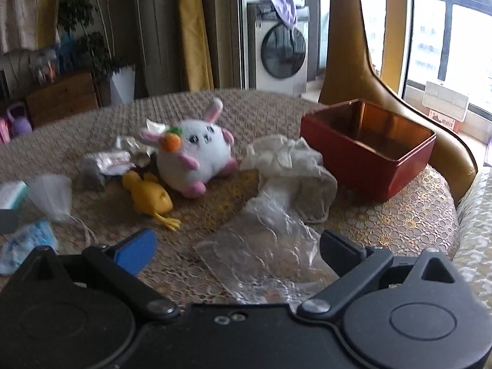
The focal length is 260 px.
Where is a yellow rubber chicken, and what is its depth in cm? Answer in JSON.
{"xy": [151, 200], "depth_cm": 29.6}
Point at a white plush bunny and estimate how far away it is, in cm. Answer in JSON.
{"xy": [200, 157], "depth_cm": 31.6}
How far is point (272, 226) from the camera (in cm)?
26.7
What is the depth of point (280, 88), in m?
2.010
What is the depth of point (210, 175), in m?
0.334
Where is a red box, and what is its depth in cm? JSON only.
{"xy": [385, 163], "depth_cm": 28.9}
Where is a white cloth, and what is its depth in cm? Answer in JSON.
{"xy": [294, 178], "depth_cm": 31.9}
